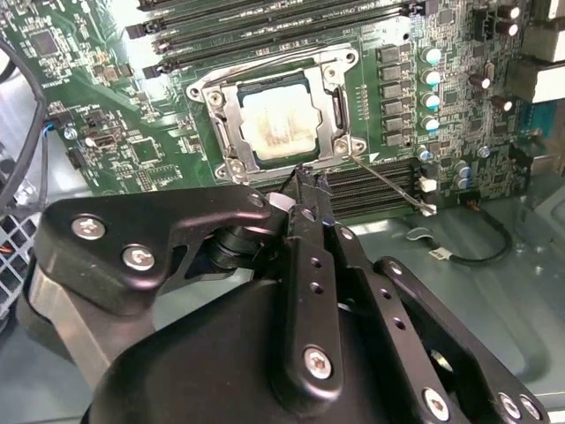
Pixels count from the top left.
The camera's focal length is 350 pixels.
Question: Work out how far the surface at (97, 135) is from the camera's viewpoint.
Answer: roughly 224 mm

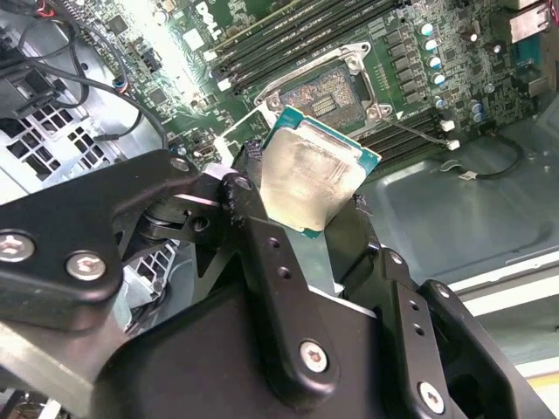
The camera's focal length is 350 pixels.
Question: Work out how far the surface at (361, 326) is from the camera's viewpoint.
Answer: roughly 84 mm

